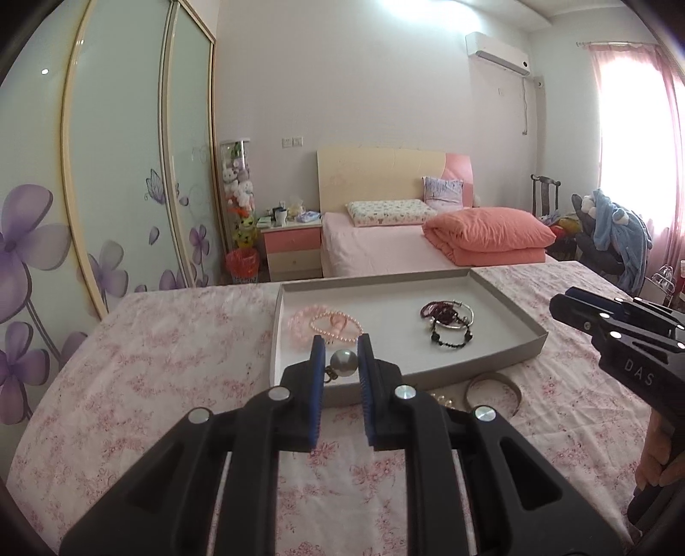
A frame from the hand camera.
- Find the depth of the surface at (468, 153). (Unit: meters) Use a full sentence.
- Relative to the camera, the surface at (468, 153) sits at a depth of 2.217 m.
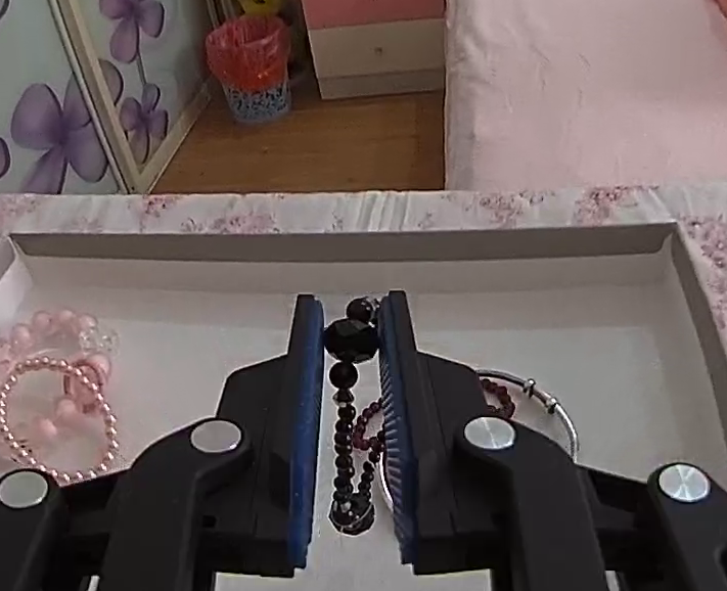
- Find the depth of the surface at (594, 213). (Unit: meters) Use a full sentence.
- Relative to the camera, the surface at (594, 213) sits at a depth of 0.301 m.
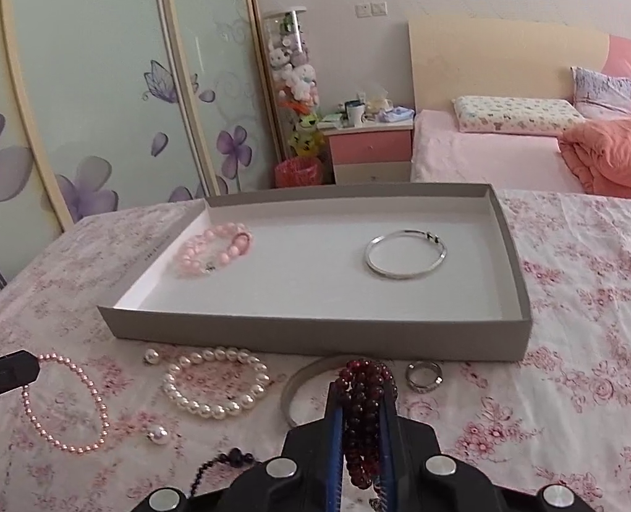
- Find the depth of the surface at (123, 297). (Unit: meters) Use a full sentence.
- Relative to the camera, the surface at (123, 297) sits at a depth of 0.317 m.
